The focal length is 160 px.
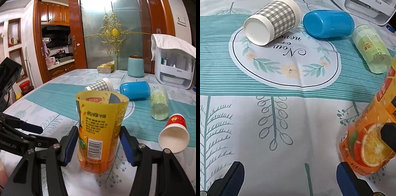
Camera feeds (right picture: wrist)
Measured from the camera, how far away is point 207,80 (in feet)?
0.611

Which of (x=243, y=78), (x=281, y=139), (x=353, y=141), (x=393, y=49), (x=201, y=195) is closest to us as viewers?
(x=201, y=195)

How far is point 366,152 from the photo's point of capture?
0.136 m

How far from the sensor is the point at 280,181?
0.143 metres

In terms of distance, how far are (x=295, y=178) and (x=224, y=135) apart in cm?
9.0

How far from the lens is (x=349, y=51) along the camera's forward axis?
32.8cm

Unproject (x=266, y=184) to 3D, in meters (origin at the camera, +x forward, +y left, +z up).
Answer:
(0.138, 0.031, -0.086)

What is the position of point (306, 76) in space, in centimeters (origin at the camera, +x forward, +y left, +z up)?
(23.8, -1.4, 3.3)

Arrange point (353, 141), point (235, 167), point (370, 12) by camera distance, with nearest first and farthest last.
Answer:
point (235, 167), point (353, 141), point (370, 12)

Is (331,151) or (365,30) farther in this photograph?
(365,30)

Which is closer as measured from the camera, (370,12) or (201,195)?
(201,195)

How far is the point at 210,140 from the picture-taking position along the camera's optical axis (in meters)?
0.145

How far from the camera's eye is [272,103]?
19.5cm

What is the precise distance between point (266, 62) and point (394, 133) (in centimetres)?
19.5

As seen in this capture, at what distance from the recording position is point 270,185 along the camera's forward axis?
13.8cm

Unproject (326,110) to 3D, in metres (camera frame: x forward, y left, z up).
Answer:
(0.212, -0.039, -0.016)

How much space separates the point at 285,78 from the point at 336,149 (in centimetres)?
11.9

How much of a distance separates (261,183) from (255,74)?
14.3 centimetres

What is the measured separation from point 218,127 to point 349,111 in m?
0.180

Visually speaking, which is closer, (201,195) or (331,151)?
(201,195)

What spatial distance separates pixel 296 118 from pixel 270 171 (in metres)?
0.073

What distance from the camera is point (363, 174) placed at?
0.497 ft

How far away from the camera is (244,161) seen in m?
0.144
